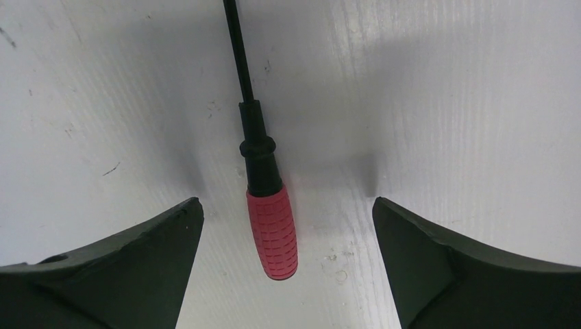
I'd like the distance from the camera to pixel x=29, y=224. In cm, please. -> 16.9 cm
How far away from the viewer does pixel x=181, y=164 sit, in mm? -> 147 mm
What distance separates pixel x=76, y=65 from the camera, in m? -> 0.123 m
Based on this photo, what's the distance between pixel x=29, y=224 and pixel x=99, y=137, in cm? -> 8.1 cm
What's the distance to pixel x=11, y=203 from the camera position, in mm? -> 161 mm
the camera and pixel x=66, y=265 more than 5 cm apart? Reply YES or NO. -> YES
